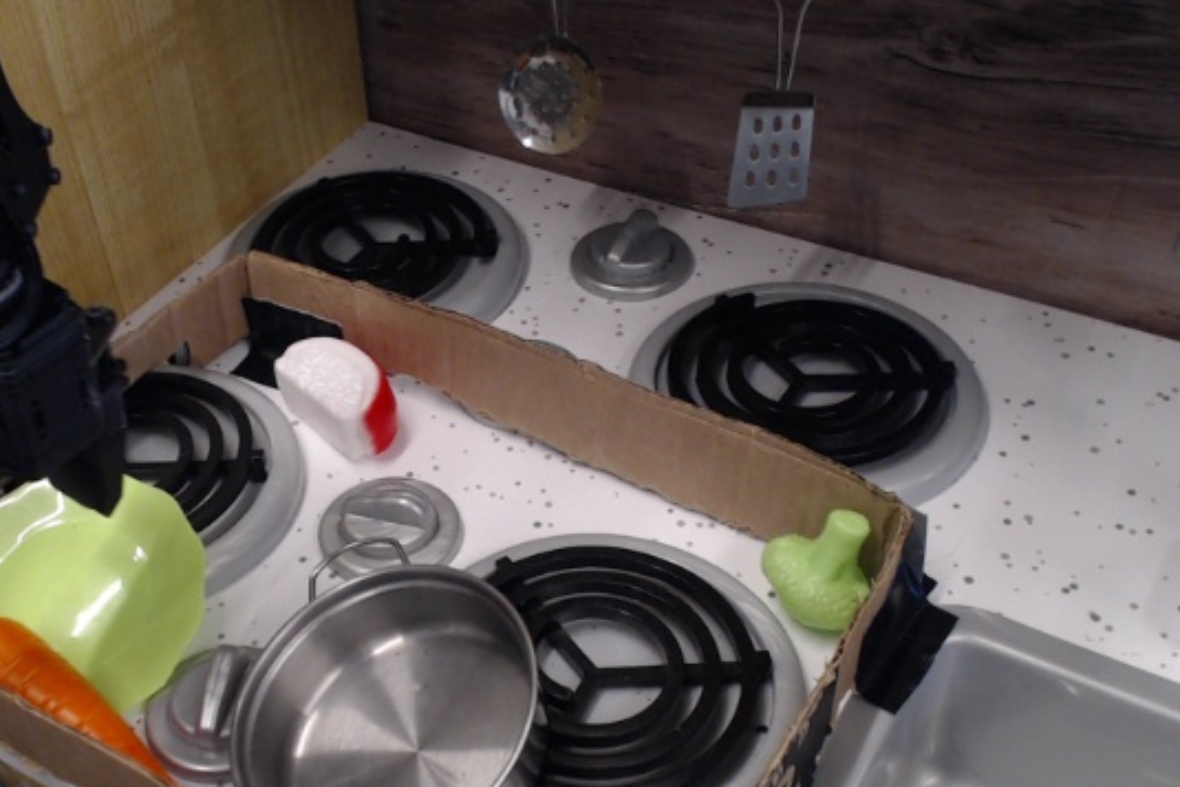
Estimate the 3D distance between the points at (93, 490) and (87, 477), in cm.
0.5
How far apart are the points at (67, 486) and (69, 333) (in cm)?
10.9
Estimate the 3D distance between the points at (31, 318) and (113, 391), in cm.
7.1
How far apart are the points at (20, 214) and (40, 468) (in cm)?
6.8
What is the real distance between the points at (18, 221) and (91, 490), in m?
0.120
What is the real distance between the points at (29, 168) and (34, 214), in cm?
1.2
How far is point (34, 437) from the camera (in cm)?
35.9
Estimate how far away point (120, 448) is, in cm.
43.0
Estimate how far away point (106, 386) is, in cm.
41.3
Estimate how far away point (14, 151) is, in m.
0.334
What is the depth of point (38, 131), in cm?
34.9
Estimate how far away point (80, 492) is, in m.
0.447
